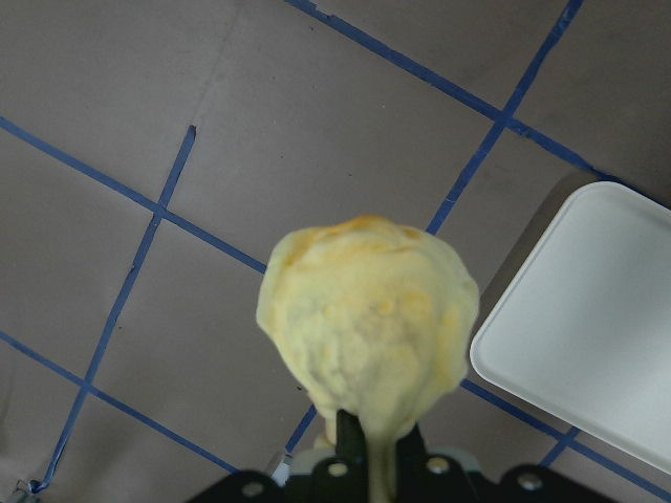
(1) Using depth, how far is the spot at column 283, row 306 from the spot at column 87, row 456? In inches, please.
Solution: approximately 23.1 in
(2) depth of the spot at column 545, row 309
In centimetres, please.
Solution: approximately 46.8 cm
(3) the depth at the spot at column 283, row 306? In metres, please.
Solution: approximately 0.157 m
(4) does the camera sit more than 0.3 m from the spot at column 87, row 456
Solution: yep
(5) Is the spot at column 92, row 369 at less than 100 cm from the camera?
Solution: yep
